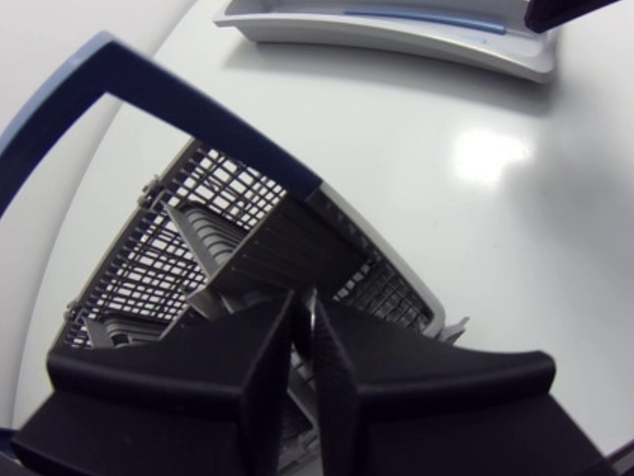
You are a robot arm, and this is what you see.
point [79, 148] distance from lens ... 47 centimeters.
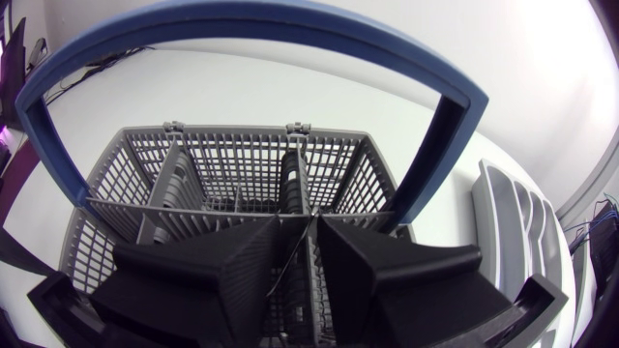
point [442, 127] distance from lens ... 8 centimeters.
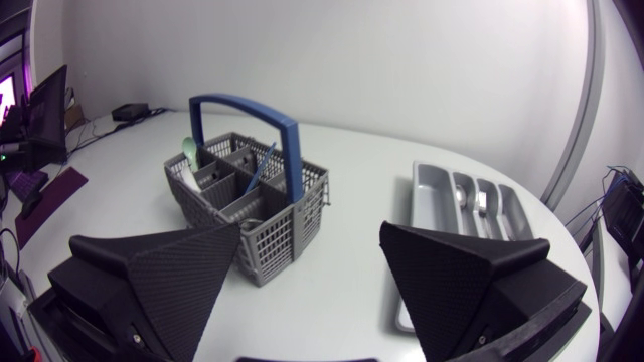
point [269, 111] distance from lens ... 22 centimeters.
